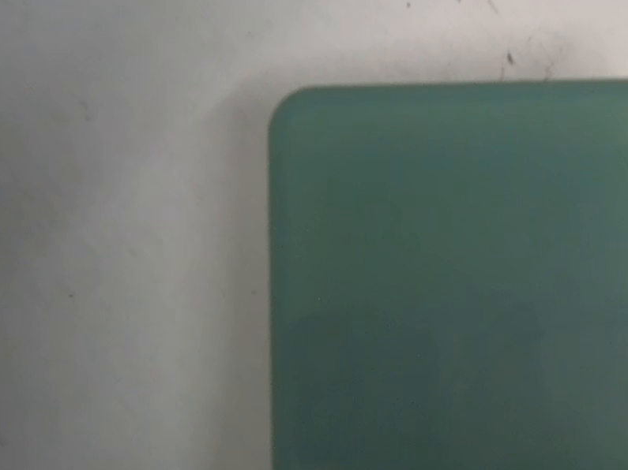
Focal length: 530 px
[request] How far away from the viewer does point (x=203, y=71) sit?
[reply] 11.6 centimeters
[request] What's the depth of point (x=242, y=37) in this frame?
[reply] 11.5 centimeters
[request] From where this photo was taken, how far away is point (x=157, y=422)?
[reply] 11.5 centimeters
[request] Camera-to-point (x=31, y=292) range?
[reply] 12.1 centimeters
